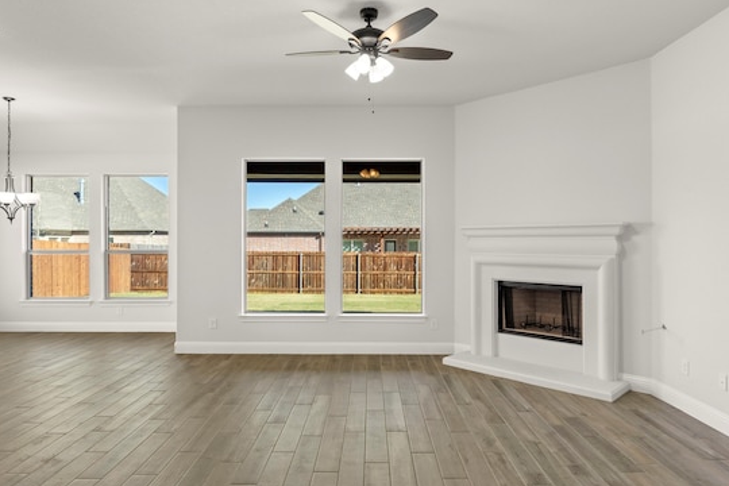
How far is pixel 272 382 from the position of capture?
15.5 ft

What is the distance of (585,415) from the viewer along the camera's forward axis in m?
3.87

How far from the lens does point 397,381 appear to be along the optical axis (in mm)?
4742

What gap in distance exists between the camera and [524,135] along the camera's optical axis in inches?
206

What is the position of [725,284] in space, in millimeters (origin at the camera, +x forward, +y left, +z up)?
(3502, -2508, -284)

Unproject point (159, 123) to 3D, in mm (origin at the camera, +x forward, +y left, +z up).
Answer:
(6877, 2815, 1647)

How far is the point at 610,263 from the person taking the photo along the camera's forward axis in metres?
4.52

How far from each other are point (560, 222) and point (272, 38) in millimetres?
3192

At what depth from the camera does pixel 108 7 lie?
11.0 feet

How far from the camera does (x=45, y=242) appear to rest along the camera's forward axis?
7381 mm

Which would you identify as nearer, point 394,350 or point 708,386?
point 708,386

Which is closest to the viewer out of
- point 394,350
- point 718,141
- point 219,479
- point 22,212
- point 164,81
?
point 219,479

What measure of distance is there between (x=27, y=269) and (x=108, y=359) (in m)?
2.81

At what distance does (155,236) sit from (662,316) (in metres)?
6.40

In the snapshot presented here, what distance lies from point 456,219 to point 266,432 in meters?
3.28

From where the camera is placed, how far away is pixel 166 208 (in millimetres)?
7313

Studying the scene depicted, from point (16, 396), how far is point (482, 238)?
4602 millimetres

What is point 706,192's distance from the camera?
12.1ft

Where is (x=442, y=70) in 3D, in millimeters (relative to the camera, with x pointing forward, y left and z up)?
(4620, -720, 1598)

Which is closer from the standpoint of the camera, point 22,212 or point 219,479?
point 219,479

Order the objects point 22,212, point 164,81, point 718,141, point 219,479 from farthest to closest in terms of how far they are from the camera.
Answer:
point 22,212
point 164,81
point 718,141
point 219,479

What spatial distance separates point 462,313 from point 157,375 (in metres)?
3.29

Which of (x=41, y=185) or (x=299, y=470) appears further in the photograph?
(x=41, y=185)
